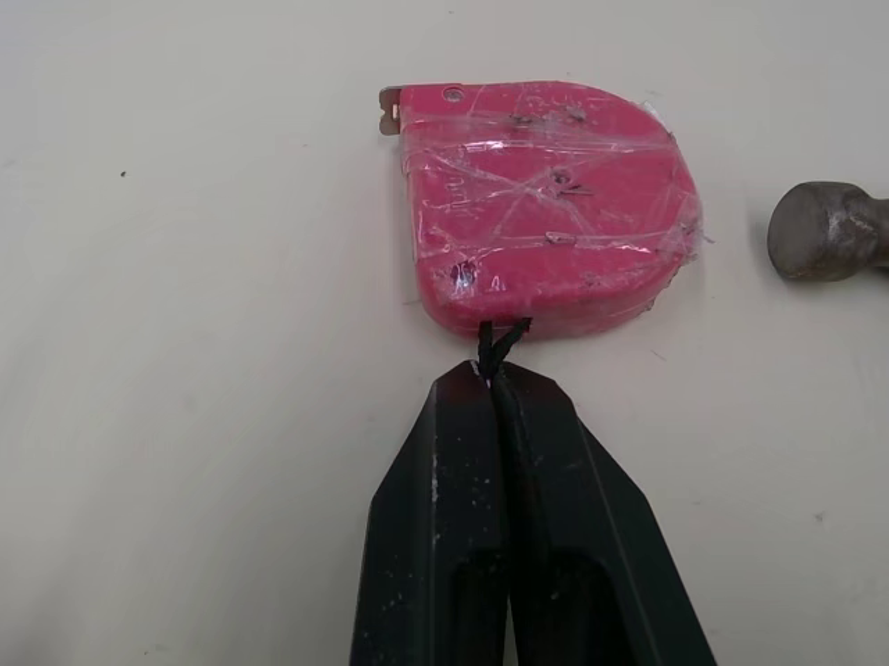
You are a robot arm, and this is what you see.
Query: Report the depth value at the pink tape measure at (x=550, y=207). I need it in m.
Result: 0.105
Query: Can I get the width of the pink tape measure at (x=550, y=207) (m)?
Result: 0.058
